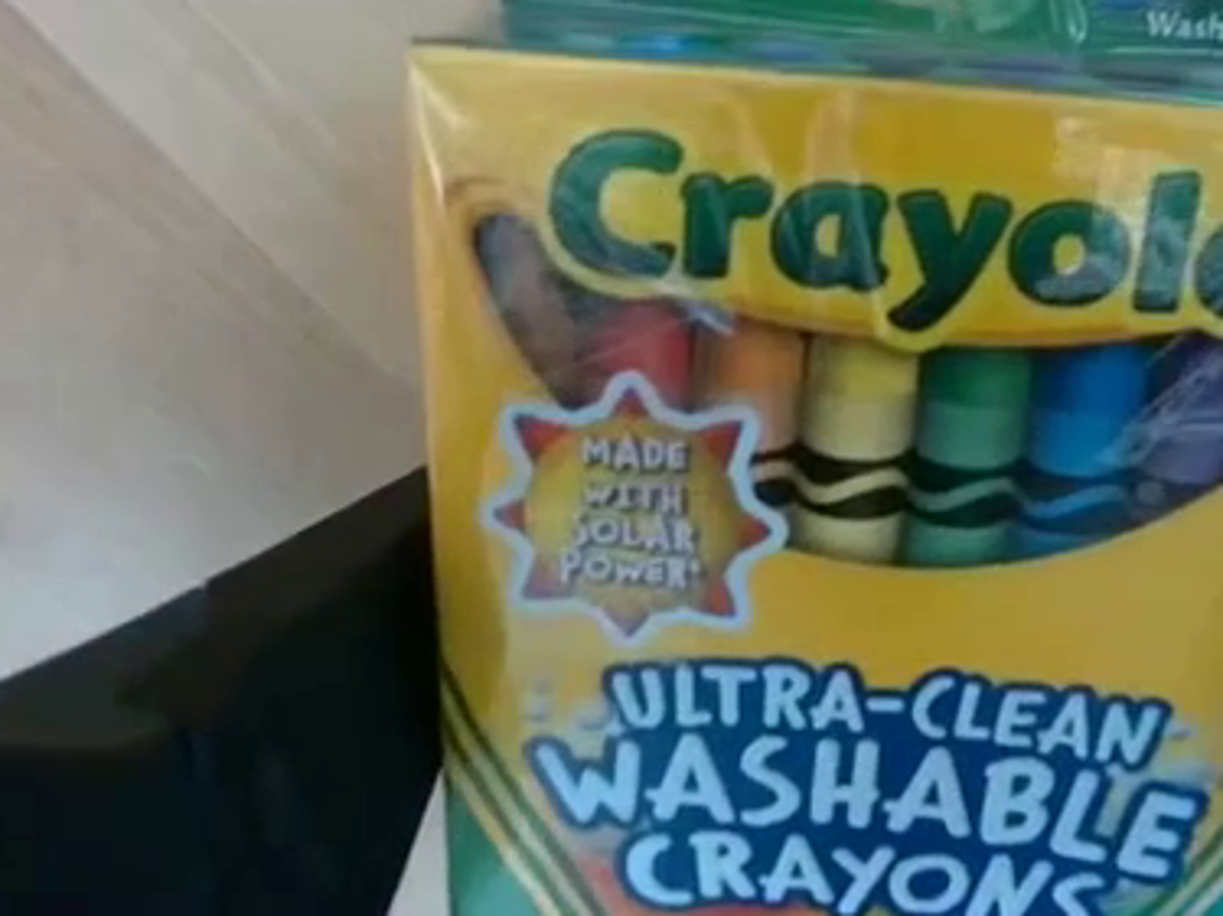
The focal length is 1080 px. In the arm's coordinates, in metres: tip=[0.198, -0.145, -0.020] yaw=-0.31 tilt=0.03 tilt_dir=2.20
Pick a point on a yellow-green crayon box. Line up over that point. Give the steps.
Yellow-green crayon box: at (947, 497)
Going straight down, the gripper lands at: (866, 519)
Gap right in the image ≈ 0.003 m
Gap up in the image ≈ 0.021 m
Image right, in the arm's axes = (cos(yaw), sin(yaw)) = (cos(-0.31), sin(-0.31)) = (0.952, -0.305)
Image up, in the arm's axes = (-sin(yaw), cos(yaw)) = (0.305, 0.952)
Move = gap right × image right + gap up × image up = 0.003 × (0.952, -0.305) + 0.021 × (0.305, 0.952) = (0.009, 0.019) m
Target = tip + move = (0.198, -0.145) + (0.009, 0.019) = (0.207, -0.126) m
Distance to move = √(0.009² + 0.019²) = 0.021 m
Already lined up (within 0.02 m)? 0.021 ≥ 0.02, so no
